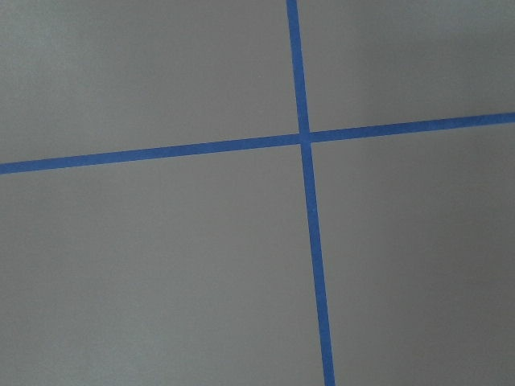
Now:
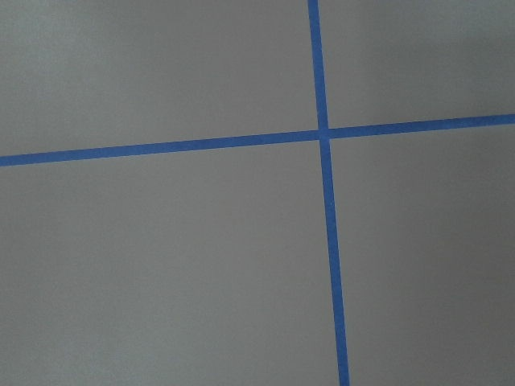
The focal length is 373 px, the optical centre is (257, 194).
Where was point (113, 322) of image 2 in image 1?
[91, 336]
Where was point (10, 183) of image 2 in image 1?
out of view
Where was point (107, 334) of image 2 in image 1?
[85, 349]
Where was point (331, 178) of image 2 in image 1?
[313, 184]
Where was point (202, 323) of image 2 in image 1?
[183, 336]
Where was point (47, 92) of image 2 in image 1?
[17, 99]
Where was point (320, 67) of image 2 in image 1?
[300, 68]
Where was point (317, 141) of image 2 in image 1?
[298, 146]
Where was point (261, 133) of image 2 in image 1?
[239, 138]
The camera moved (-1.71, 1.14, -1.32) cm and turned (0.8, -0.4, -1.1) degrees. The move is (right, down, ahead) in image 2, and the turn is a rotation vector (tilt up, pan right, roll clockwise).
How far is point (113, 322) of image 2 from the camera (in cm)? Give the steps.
Same point in image 1: (91, 336)
Lens distortion: small
Corrected for the turn = (91, 336) rotated by (-0.8, 0.4, 1.1) degrees = (90, 338)
Parallax in x = 90 - 113 = -23 px
Pixels from centre = 90 - 257 = -167 px
Depth = (focal length · move right - pixels from centre · move ahead) / parallax = (373 · (-1.71) - (-167) · (-1.32)) / (-23) = (-637.83 - 220.44) / (-23) = -858.27 / (-23) = 37.3 cm
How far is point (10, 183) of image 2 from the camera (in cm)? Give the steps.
Same point in image 1: out of view, so can't triangulate
Depth by eye ≈ 37.6 cm
